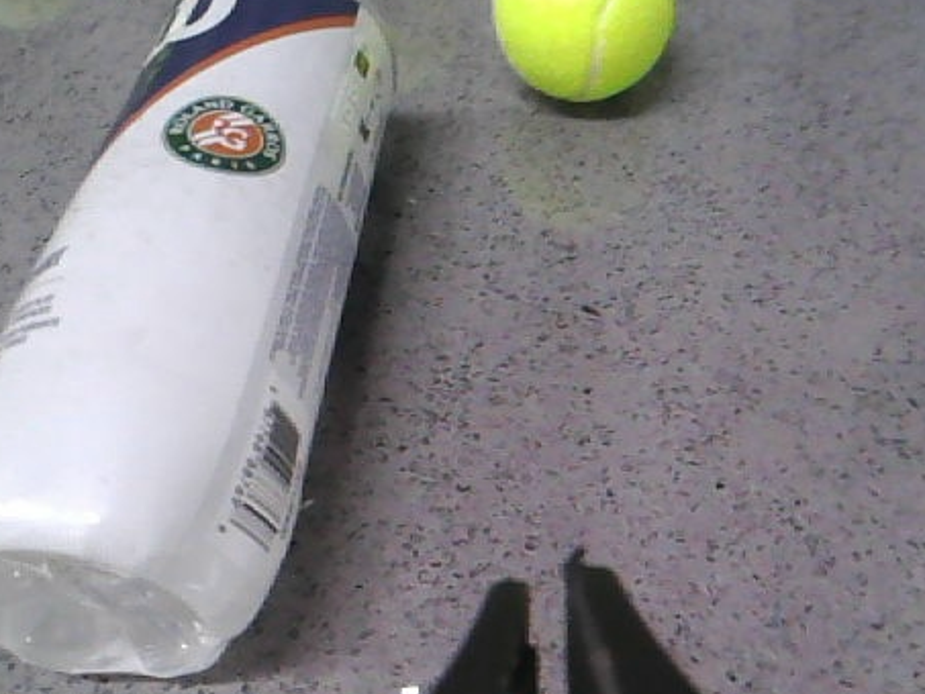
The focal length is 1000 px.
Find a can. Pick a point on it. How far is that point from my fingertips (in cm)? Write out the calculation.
Where the fingertips would meet: pixel (560, 650), depth ≈ 11.7 cm
Can: pixel (174, 335), depth ≈ 21.5 cm
Forward = object depth - fingertip depth = 21.5 - 11.7 = 9.8 cm
Right of the fingertips ≈ -8.0 cm
Down from the fingertips ≈ -4.0 cm
Distance = √(forward² + right² + down²) = √(9.8² + (-8.0)² + (-4.0)²) = 13.3 cm
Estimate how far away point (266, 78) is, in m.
0.28
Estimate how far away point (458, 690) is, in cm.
8.7
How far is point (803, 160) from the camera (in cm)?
37.8
